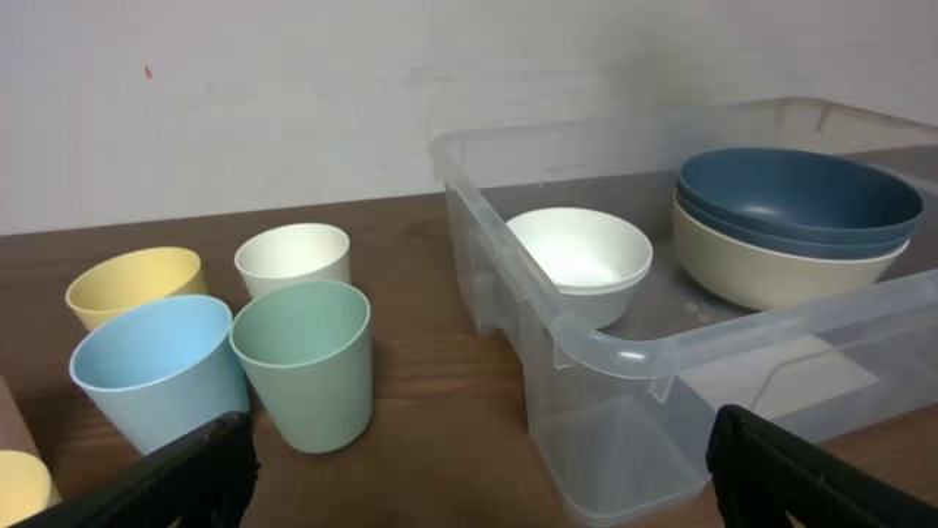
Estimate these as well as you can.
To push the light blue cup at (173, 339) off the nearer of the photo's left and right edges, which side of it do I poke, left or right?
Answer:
right
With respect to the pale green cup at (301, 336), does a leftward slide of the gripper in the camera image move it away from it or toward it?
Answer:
toward it
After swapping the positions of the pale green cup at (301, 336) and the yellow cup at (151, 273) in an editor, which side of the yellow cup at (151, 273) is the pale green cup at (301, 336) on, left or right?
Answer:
left
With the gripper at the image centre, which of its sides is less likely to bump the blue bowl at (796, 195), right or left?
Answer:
left
